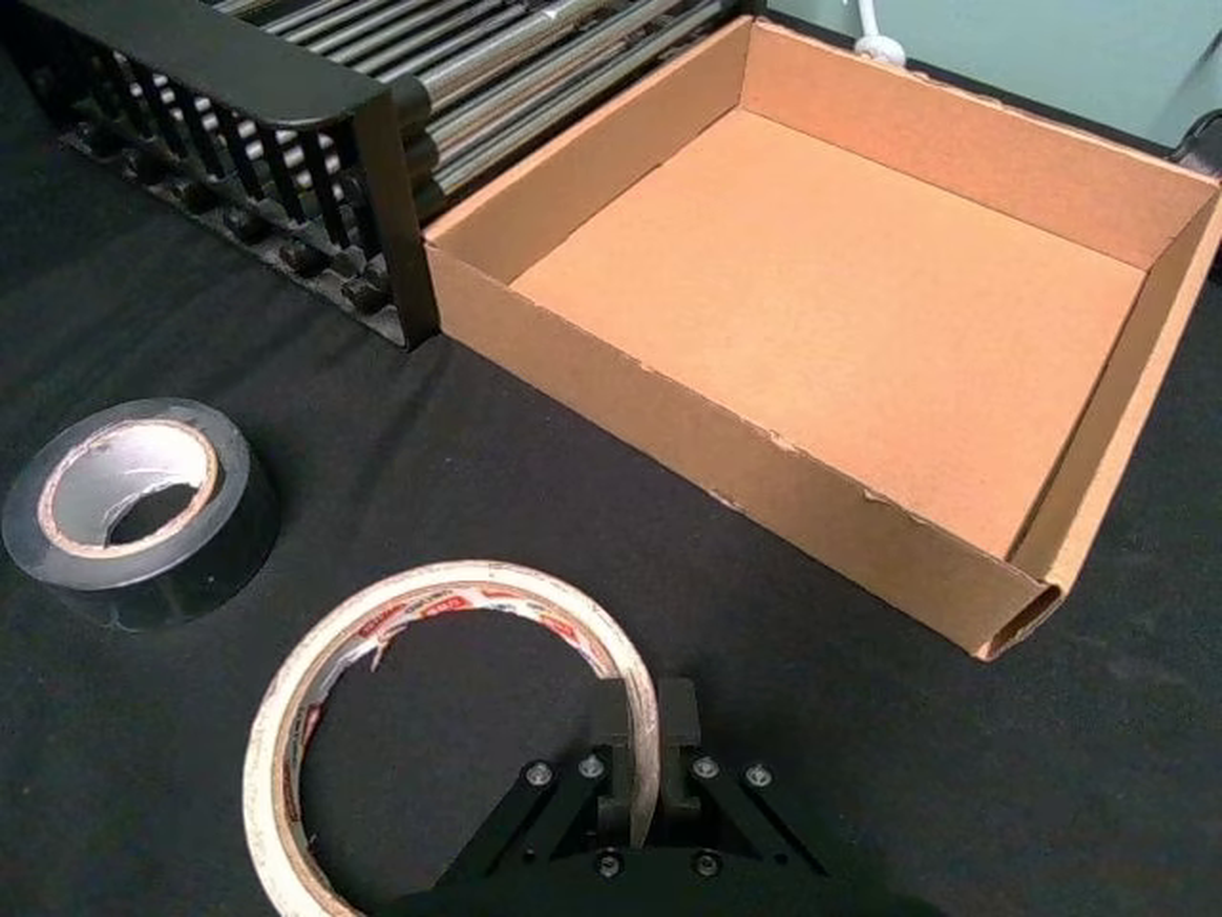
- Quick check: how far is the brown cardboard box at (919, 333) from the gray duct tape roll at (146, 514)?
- 254 millimeters
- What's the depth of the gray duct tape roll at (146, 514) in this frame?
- 214 millimeters
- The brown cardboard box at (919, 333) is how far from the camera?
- 263 millimeters
